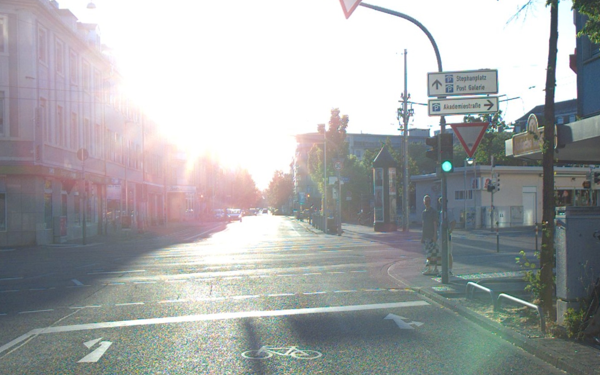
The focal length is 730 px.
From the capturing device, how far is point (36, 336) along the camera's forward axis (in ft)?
30.3

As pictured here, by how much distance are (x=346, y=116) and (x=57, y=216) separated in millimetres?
22345

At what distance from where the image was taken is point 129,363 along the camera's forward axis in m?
7.46

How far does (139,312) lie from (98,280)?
6034mm

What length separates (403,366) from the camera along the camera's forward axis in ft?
24.0

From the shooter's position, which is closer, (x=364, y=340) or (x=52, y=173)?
(x=364, y=340)

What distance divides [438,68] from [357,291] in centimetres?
511

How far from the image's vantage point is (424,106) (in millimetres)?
15529

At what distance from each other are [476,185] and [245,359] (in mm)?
42975

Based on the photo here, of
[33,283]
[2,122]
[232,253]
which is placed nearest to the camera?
[33,283]

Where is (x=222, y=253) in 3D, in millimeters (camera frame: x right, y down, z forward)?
(-2687, 2204, 25588)

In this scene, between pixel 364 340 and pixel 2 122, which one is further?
pixel 2 122

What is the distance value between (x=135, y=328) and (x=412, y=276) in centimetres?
894

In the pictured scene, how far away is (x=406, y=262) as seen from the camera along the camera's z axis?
833 inches

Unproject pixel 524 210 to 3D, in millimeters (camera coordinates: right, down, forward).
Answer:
(15597, 1529, 49742)

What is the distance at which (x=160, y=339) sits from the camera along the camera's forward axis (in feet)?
29.1

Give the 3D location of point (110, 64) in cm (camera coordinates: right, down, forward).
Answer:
(-1304, -804, 5145)

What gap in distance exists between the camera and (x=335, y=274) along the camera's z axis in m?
17.9

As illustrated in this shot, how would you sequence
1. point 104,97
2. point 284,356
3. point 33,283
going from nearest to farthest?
point 284,356
point 33,283
point 104,97

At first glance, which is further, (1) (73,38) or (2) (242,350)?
(1) (73,38)

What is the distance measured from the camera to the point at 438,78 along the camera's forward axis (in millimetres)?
15478

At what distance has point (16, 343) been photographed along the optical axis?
8.76 metres

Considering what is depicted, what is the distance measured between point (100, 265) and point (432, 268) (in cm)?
982
